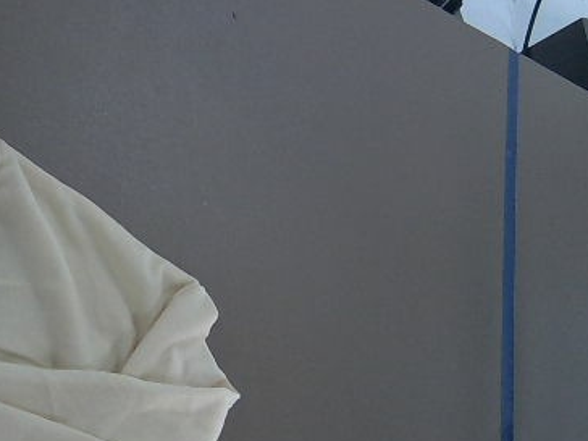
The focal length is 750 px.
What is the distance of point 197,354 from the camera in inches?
13.43

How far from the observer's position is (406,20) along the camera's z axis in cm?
49.4

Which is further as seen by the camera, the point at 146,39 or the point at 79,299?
the point at 146,39

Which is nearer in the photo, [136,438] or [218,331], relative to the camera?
[136,438]

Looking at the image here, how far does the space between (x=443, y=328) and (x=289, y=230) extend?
0.114 metres

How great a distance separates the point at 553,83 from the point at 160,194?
34.0 cm

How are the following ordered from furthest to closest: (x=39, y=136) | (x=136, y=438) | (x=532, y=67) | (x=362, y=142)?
(x=532, y=67) > (x=362, y=142) > (x=39, y=136) > (x=136, y=438)

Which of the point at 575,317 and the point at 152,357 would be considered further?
the point at 575,317

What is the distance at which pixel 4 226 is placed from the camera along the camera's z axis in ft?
1.015

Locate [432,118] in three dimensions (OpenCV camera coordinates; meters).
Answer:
(0.087, -0.064, 0.482)

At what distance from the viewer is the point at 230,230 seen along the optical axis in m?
0.375

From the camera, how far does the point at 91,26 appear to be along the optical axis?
0.362 meters

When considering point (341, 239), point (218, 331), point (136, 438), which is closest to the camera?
point (136, 438)

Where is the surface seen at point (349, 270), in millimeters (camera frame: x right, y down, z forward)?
(30, 27, 411)

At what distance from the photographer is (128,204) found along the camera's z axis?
1.140 ft

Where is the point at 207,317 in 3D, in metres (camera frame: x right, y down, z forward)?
(-0.039, 0.044, 0.338)

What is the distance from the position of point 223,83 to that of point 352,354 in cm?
15.9

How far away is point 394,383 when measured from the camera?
16.01 inches

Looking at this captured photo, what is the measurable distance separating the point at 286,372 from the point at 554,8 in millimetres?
564

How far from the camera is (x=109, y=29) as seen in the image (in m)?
0.367

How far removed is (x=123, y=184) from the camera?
349 mm

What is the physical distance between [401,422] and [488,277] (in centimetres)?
11.9

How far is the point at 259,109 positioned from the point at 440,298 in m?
0.152
